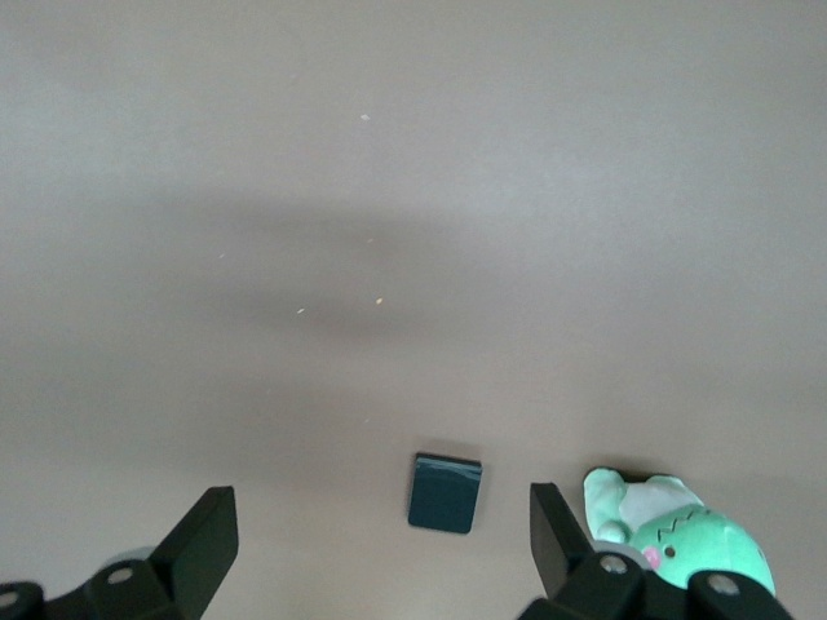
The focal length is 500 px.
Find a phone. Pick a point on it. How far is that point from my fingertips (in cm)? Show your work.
Where the fingertips would meet: pixel (383, 494), depth ~ 16.4 cm
Phone: pixel (445, 492), depth ~ 54.0 cm
Forward = object depth - fingertip depth = 54.0 - 16.4 = 37.6 cm
Right of the fingertips ~ 4.2 cm
Down from the fingertips ~ 13.6 cm
Straight-line distance = sqrt(forward**2 + right**2 + down**2) = sqrt(37.6**2 + 4.2**2 + 13.6**2) = 40.2 cm
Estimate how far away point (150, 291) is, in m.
0.526
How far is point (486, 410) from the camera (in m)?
0.529
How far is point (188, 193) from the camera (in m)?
0.502
